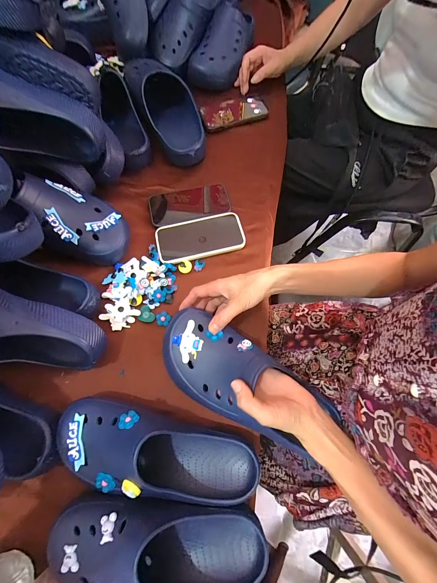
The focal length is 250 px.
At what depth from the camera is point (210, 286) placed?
0.385 metres

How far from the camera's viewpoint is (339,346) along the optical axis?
1.403 ft

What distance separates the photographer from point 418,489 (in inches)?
8.16

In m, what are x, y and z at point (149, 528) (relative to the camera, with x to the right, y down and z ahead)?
(-0.076, 0.261, 0.271)

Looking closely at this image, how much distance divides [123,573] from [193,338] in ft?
0.855

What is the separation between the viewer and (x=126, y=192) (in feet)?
1.827

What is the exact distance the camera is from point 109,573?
272mm

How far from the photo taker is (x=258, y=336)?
0.442 m

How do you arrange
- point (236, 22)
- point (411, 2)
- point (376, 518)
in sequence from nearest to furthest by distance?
1. point (376, 518)
2. point (411, 2)
3. point (236, 22)

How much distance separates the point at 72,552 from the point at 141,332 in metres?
0.281

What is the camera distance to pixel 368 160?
678 millimetres

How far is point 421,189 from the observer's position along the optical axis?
2.454ft

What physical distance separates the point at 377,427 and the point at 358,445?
40mm

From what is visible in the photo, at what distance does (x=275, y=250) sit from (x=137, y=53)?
2.800ft

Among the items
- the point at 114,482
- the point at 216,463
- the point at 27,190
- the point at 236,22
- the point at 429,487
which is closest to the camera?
the point at 429,487

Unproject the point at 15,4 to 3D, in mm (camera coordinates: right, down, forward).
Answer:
(-285, -402, 366)

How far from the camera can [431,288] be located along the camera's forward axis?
0.886 ft

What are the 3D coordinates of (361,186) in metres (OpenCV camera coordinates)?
(0.400, -0.291, 0.717)

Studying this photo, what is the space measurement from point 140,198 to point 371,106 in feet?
2.094

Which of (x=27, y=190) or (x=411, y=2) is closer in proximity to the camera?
(x=27, y=190)

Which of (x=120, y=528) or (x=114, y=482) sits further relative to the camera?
(x=114, y=482)

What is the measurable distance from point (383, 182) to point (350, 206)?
0.101 meters
